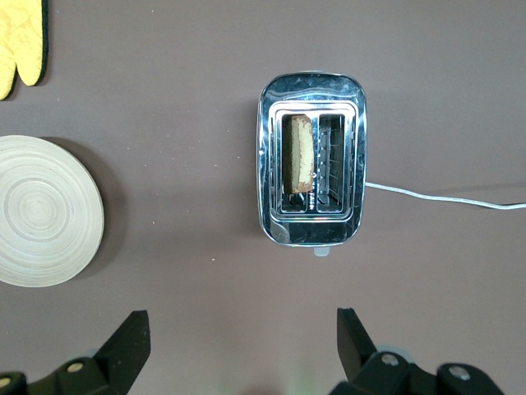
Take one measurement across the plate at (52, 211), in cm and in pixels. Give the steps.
Actual size ≈ 29.4 cm
Edges: (51, 143), (51, 285)
Apparent size = 285 − 143 = 142 px
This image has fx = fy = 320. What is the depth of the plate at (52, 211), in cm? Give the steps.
Distance = focal length × actual size / apparent size = 320 × 29.4 / 142 = 66.3 cm
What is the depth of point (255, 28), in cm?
58.7
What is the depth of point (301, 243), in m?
0.469
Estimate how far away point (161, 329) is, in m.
0.693
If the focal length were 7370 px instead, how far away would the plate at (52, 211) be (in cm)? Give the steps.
Distance = focal length × actual size / apparent size = 7370 × 29.4 / 142 = 1525.9 cm
